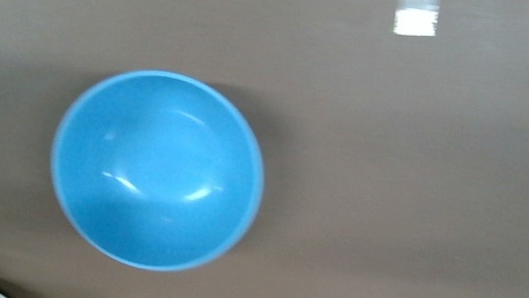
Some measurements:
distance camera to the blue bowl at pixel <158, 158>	33 centimeters
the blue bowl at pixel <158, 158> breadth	14 centimeters
